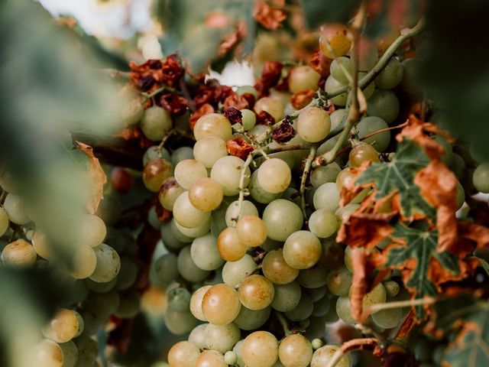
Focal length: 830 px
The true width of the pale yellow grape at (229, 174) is 1.6cm.
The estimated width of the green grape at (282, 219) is 1.6cm.
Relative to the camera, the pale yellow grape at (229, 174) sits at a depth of 33.7cm.
